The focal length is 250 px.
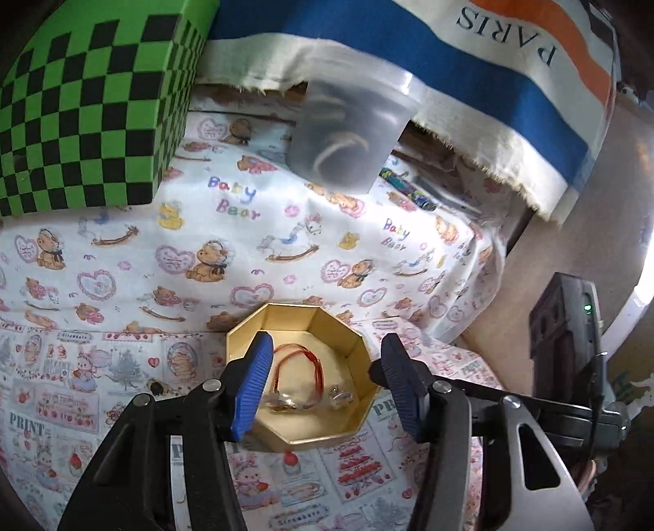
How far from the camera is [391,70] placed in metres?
0.12

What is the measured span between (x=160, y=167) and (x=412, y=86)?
170 millimetres

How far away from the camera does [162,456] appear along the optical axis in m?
0.05

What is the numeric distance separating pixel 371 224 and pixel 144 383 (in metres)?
0.22

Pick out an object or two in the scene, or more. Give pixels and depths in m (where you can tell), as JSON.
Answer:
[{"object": "gold octagonal box", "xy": [328, 323], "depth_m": 0.232}, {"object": "red cord bracelet", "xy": [300, 360]}, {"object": "green checkered box", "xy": [89, 106]}, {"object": "translucent plastic jar", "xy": [351, 134], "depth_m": 0.154}]

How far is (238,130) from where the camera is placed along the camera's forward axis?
197 mm

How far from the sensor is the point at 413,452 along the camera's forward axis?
6.84 inches

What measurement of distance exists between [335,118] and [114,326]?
0.25 metres

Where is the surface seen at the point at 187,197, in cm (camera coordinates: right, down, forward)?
(-7.9, -4.3, 12.4)

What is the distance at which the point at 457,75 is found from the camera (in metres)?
0.17

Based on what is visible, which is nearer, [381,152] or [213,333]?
[381,152]

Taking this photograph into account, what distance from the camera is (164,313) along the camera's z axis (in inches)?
6.93

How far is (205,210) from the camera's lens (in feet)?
0.44

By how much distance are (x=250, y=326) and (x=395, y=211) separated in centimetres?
15.3

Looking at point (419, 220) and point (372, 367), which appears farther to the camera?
point (419, 220)

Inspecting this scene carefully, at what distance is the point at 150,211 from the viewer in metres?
0.12

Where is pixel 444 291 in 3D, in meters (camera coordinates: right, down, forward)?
(0.158, 0.024, 0.307)

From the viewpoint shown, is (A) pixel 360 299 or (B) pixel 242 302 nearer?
(B) pixel 242 302
